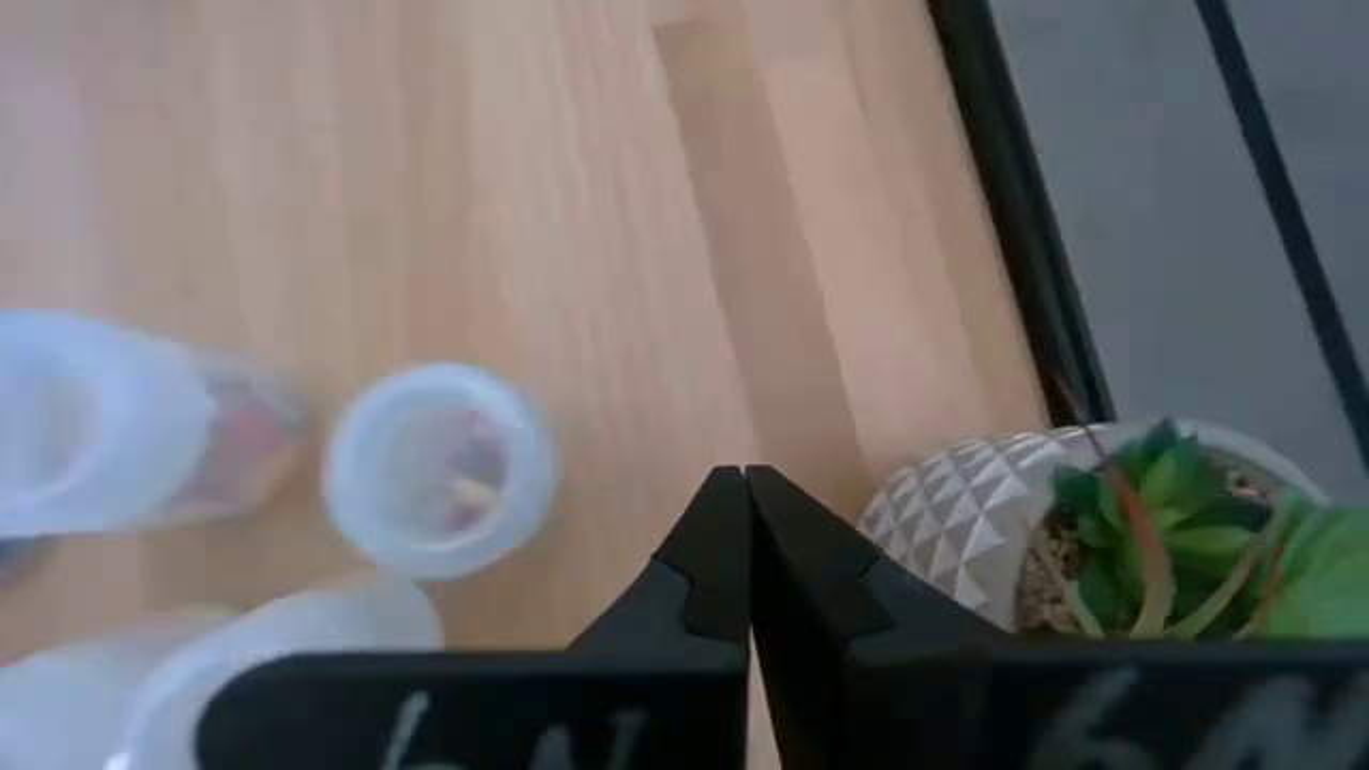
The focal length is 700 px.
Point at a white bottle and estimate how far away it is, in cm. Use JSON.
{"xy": [155, 435], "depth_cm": 10.0}
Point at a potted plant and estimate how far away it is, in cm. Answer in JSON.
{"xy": [1109, 531], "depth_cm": 19.3}
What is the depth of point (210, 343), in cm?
15.1
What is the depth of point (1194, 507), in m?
0.191
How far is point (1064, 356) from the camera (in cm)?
32.6
